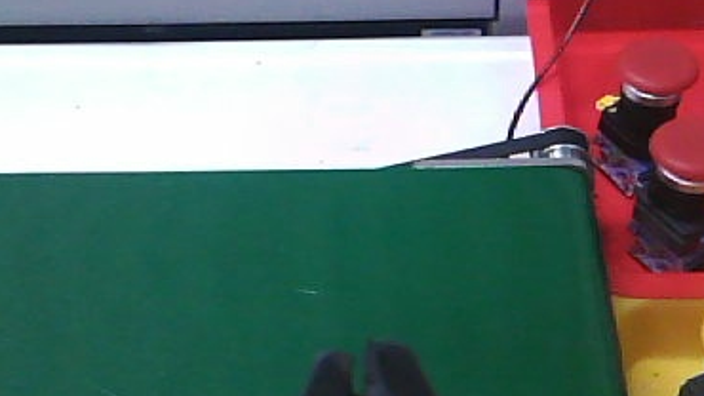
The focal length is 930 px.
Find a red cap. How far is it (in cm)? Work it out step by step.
Location: (657, 65)
Opposite edges: (619, 67), (697, 67)
Span in the image = 697 - 619 = 78 px
Actual span ≈ 3.6 cm
Distance from the camera = focal length · actual span / span in the image = 930 · 3.6 / 78 = 42.9 cm
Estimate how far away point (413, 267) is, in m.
0.376
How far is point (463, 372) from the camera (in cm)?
34.0
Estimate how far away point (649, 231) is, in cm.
43.4
